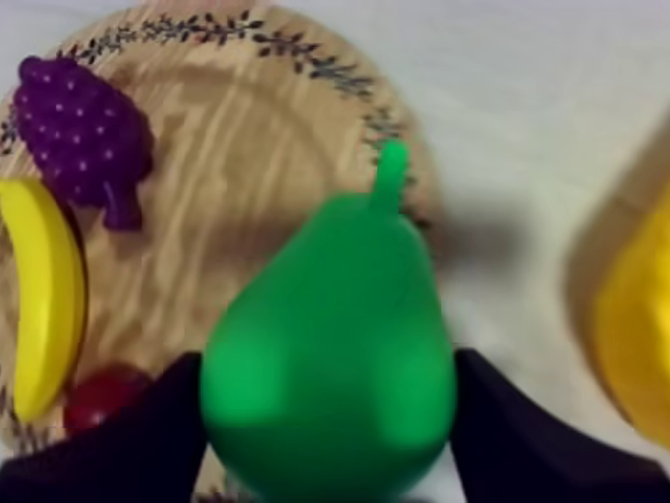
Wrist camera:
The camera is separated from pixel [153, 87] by 28.2 cm.
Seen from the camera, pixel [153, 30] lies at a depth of 28.1 cm.
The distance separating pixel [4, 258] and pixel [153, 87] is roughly 13.8 cm.
